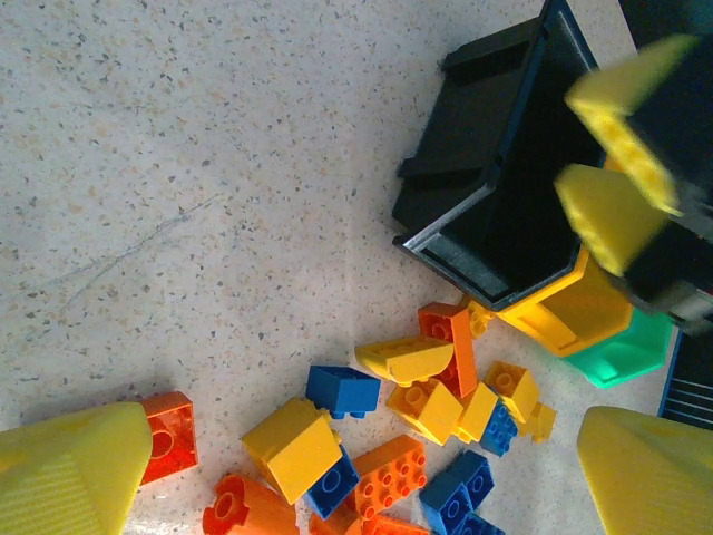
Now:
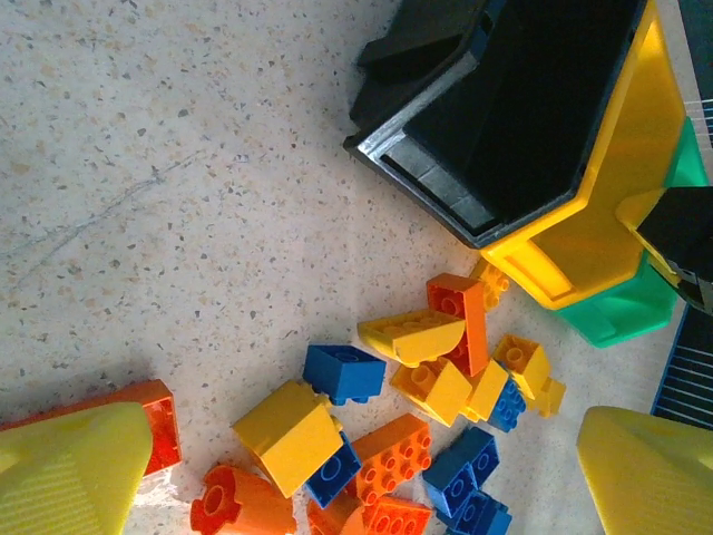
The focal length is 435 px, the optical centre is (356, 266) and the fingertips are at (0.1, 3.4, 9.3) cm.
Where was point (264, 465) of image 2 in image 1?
[270, 471]
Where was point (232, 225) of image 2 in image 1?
[244, 257]
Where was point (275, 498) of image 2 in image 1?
[280, 506]
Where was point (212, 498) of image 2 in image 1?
[222, 504]
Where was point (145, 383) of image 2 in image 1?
[166, 394]
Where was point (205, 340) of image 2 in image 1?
[219, 358]
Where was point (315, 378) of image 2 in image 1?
[317, 395]
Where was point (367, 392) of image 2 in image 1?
[363, 408]
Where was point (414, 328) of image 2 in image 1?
[407, 350]
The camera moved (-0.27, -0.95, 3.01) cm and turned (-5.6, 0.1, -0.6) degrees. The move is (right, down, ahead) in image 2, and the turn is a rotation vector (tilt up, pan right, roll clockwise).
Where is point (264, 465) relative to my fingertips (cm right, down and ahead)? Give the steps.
In image 1: (270, 471)
Lens distortion: small
Corrected for the turn = (270, 471) rotated by (5.6, -0.1, 0.6) degrees = (271, 420)
Shift in y = 420 - 465 = -45 px
Pixels from centre = 420 - 266 = 154 px
Depth = (focal length * move down - pixels from centre * move ahead) / shift = (435 * (-0.95) - 154 * 3.01) / (-45) = (-413.25 - 463.54) / (-45) = -876.79 / (-45) = 19.5 cm
Right of the camera = (x - centre x) * depth / focal length = (264 - 356) * 19.5 / 435 = -4.1 cm
Down from the camera = (y - centre y) * depth / focal length = (465 - 266) * 19.5 / 435 = 8.9 cm
Offset = (right, down, depth) - fingertips = (-4.1, 8.9, 19.5) - (0.1, 3.4, 9.3) = (-4.2, 5.5, 10.2) cm
Between the fingers? no
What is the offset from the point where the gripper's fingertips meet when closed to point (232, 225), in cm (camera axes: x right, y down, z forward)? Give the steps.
In image 1: (244, 257)
Lens distortion: small
Corrected for the turn = (244, 257) rotated by (5.6, -0.1, 0.6) degrees = (243, 213)
Shift in y = 213 - 225 = -12 px
Pixels from centre = 213 - 266 = -53 px
Depth = (focal length * move down - pixels from centre * move ahead) / shift = (435 * (-0.95) - (-53) * 3.01) / (-12) = (-413.25 - (-159.53)) / (-12) = -253.72 / (-12) = 21.1 cm
Right of the camera = (x - centre x) * depth / focal length = (232 - 356) * 21.1 / 435 = -6.0 cm
Down from the camera = (y - centre y) * depth / focal length = (225 - 266) * 21.1 / 435 = -2.0 cm
Offset = (right, down, depth) - fingertips = (-6.0, -2.0, 21.1) - (0.1, 3.4, 9.3) = (-6.1, -5.4, 11.8) cm
Between the fingers? no
